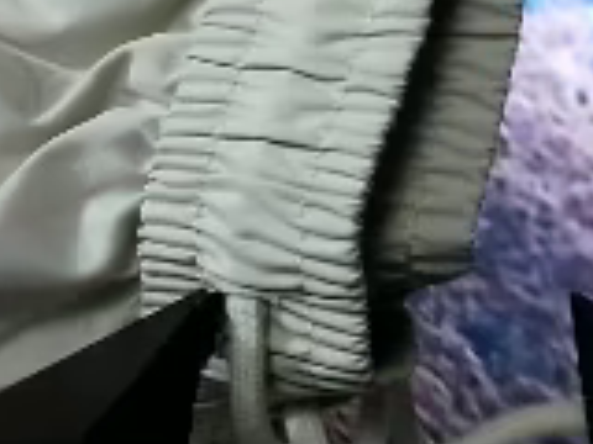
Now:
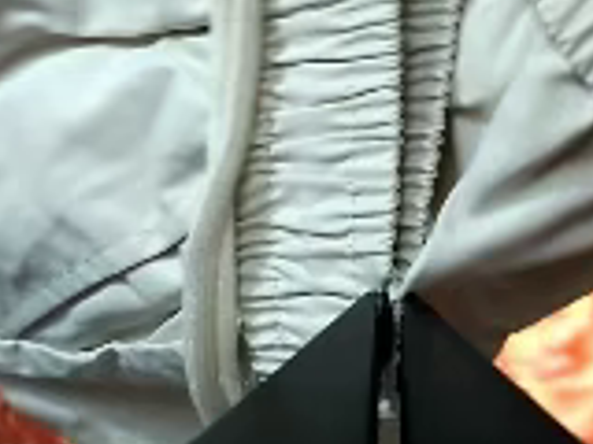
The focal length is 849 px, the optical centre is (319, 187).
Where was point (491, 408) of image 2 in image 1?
on the gripper
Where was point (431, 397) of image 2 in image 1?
on the gripper
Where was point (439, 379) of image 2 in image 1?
on the gripper
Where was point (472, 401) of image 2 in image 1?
on the gripper
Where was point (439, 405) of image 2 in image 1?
on the gripper
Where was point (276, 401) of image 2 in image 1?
on the gripper
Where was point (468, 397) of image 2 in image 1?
on the gripper
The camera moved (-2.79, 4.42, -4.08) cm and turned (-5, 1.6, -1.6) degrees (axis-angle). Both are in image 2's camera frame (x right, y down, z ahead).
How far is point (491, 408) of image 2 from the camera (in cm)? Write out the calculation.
Same point in image 1: it moves with the camera, so can't triangulate
Depth by eye ≈ 11.3 cm
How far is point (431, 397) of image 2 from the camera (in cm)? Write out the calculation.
Same point in image 1: it moves with the camera, so can't triangulate
Depth by eye ≈ 11.9 cm
